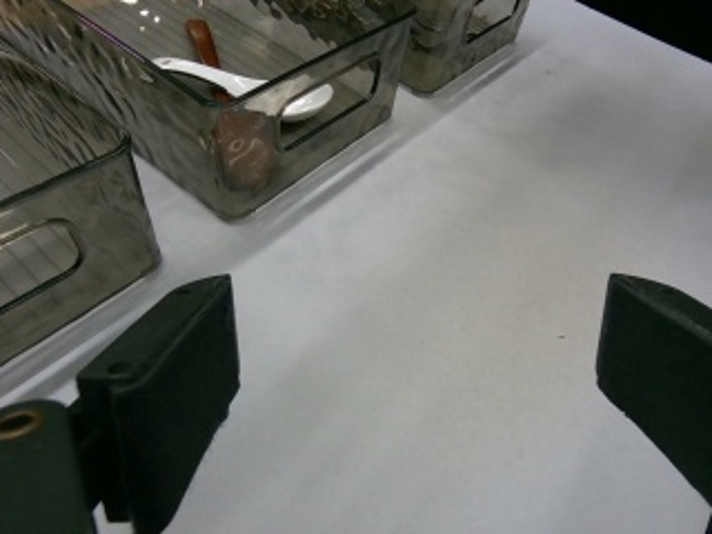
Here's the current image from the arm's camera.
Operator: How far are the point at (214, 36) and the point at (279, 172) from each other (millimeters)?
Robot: 173 millimeters
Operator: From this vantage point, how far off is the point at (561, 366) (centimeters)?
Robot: 23.7 centimeters, roughly.
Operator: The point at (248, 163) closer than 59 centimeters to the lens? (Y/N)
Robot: Y
